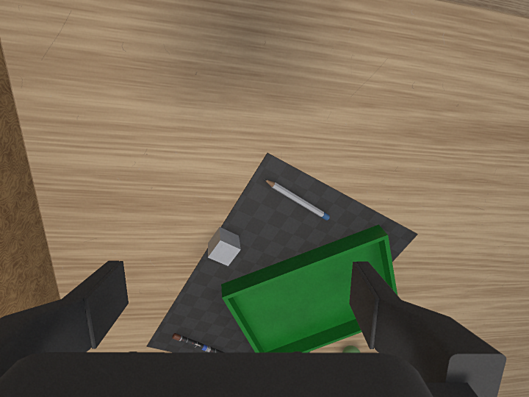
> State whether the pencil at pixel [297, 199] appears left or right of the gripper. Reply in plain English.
Right!
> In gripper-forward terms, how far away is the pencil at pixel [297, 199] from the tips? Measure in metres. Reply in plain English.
That'd be 0.257 meters.
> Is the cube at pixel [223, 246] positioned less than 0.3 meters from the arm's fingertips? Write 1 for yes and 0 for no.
1
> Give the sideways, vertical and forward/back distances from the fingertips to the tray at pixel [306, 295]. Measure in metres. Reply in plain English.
0.075 meters to the right, 0.201 meters down and 0.305 meters forward from the fingertips.
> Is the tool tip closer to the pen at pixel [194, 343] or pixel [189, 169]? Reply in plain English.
Pixel [189, 169] is nearest.
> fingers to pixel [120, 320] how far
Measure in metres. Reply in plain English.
The fingertips are 0.398 meters from pixel [120, 320].
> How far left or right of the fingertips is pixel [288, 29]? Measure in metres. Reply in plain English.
From here, 0.034 meters to the right.
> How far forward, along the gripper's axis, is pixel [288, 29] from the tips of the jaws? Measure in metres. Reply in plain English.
Around 0.220 meters to go.
